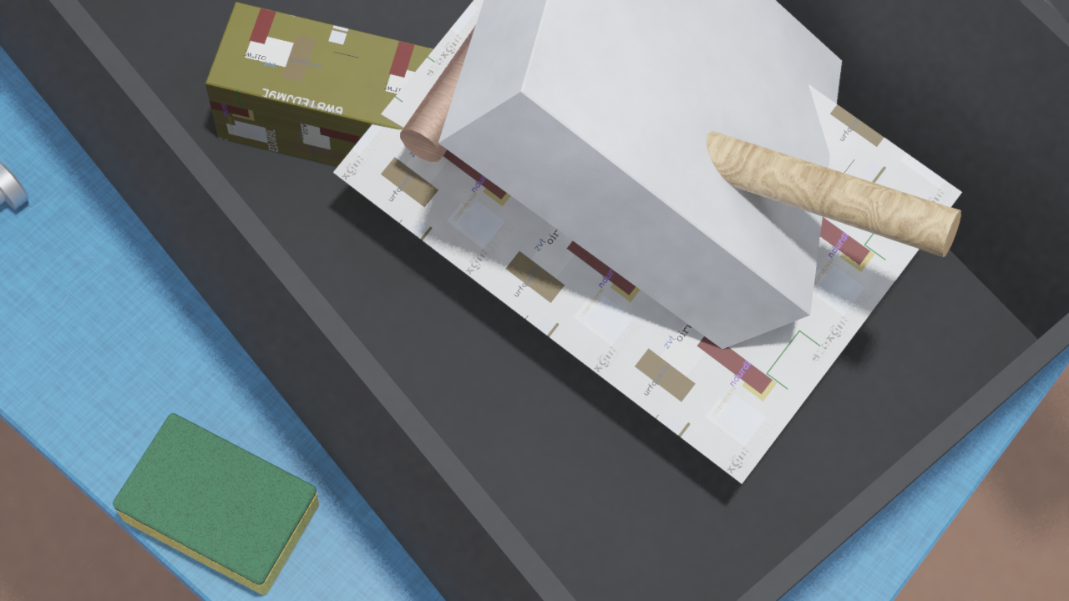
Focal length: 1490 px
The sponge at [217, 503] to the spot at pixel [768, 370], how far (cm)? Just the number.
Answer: 31.6
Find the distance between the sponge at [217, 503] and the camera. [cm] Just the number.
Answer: 82.1
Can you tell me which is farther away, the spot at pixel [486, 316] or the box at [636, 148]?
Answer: spot at pixel [486, 316]
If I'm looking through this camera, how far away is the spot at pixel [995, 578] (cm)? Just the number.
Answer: 170.2
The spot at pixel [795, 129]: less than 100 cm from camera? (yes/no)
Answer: Yes.
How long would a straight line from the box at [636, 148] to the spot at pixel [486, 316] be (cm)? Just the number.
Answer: 20.2
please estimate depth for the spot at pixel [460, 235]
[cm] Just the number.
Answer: 86.5
